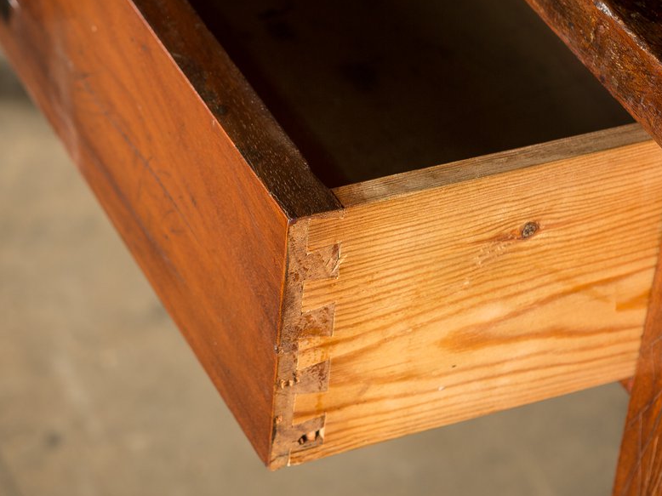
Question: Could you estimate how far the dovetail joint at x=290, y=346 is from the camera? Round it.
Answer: 83 cm

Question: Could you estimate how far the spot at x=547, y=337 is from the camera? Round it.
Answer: 90 cm

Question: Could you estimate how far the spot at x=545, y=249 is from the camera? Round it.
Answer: 86 cm

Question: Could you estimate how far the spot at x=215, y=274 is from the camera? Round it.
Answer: 88 cm

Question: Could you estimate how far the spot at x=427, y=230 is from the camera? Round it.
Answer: 82 cm

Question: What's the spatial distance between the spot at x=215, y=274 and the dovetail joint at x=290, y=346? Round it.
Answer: 7 cm

